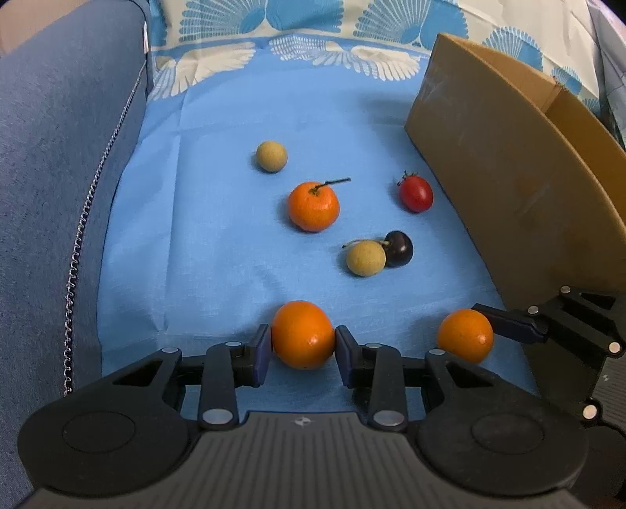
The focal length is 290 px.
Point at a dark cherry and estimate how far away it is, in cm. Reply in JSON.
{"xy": [398, 248], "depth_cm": 20.7}
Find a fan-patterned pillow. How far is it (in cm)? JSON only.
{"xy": [313, 23], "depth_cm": 37.7}
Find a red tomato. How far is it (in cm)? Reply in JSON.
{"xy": [415, 193], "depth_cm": 23.9}
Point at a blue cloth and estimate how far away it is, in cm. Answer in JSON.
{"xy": [219, 219], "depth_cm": 22.4}
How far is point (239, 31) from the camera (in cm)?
36.3
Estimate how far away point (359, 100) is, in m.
0.328
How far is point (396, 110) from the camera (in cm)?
32.9
